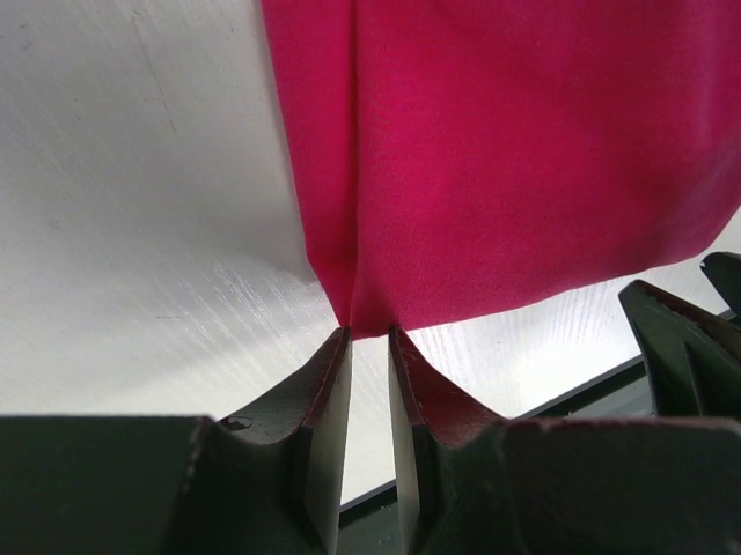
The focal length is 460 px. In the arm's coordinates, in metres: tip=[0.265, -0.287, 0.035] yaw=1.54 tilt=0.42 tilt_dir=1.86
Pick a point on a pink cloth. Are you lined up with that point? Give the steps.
Pink cloth: at (498, 155)
Where the gripper would land: (368, 336)
Gap right in the picture ≈ 0.036 m
Gap up in the picture ≈ 0.059 m
Picture right, in the arm's axes = (cos(yaw), sin(yaw)) = (cos(1.54), sin(1.54)) = (0.031, 1.000)
Picture up, in the arm's axes = (-sin(yaw), cos(yaw)) = (-1.000, 0.031)
Move = gap right · picture right + gap up · picture up = 0.036 · (0.031, 1.000) + 0.059 · (-1.000, 0.031) = (-0.058, 0.038) m
Goal = tip + move = (0.265, -0.287) + (-0.058, 0.038) = (0.207, -0.249) m
Length of the move = √((-0.058)² + 0.038²) = 0.069 m
Lined up (within 0.02 m)? 0.069 ≥ 0.02, so no
